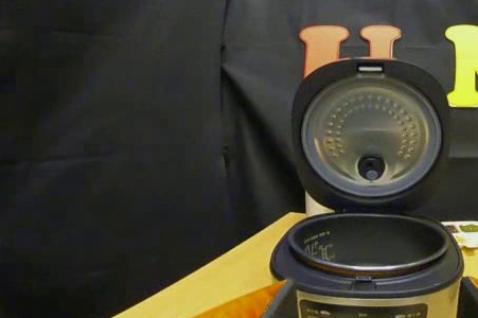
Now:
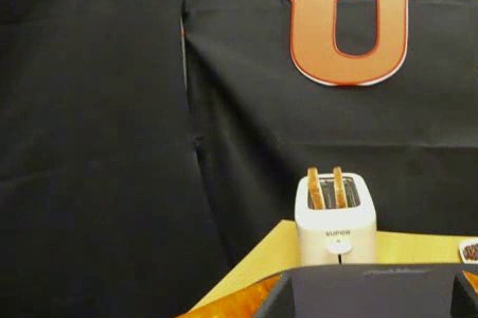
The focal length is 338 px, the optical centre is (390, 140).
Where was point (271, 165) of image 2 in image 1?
[283, 169]
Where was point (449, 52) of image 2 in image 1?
[423, 84]
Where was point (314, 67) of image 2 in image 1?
hidden
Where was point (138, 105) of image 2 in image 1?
[181, 113]
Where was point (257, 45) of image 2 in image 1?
[277, 75]
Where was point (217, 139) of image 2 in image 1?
[240, 147]
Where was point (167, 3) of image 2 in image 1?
[209, 37]
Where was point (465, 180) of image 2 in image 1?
[437, 183]
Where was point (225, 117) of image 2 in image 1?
[248, 130]
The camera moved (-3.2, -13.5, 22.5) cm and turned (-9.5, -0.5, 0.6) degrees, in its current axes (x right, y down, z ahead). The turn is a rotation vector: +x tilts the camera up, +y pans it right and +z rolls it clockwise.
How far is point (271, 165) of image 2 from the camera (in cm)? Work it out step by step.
In image 1: (283, 169)
Lens distortion: too large to triangulate
Depth by eye ≈ 81.8 cm
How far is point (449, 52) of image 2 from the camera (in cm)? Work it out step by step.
In image 1: (423, 84)
Lens distortion: too large to triangulate
Depth by eye ≈ 76.1 cm
